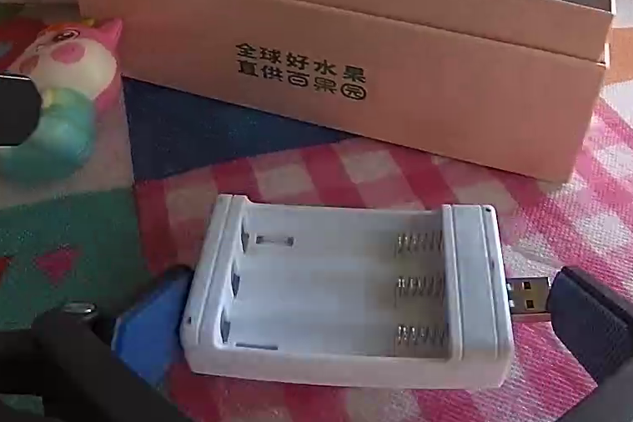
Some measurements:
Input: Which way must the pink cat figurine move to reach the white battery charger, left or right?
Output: right
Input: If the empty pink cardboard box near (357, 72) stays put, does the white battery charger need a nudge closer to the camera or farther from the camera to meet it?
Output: farther
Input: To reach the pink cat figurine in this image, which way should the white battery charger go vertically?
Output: up
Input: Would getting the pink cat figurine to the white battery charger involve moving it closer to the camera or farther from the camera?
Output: closer
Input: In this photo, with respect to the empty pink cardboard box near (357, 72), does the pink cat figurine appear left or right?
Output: left
